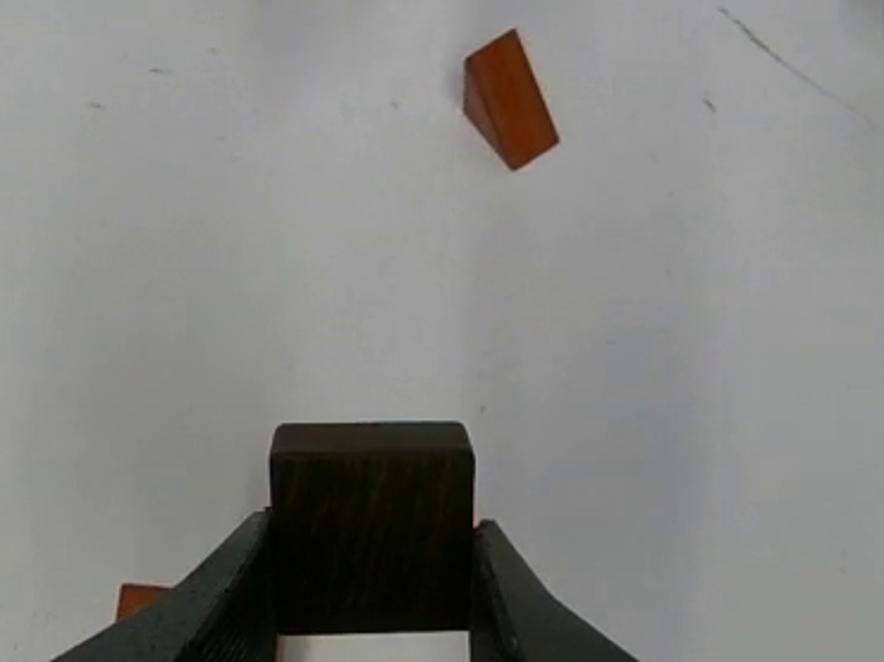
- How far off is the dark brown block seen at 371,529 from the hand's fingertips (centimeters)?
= 0.8
